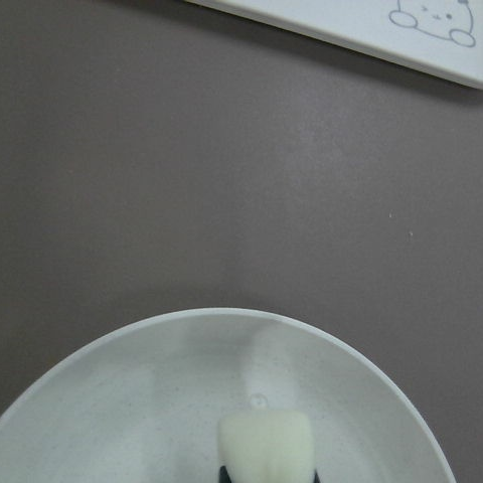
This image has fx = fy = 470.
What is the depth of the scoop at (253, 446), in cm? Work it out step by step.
Real size ≈ 3.1 cm
Edge pixels: (218, 446), (313, 446)
Size in the image = 313 - 218 = 95 px
Depth = focal length * real size / size in the image = 470 * 3.1 / 95 = 15.3 cm
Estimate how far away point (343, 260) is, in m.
0.241
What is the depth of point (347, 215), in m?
0.248
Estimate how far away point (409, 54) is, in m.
0.277
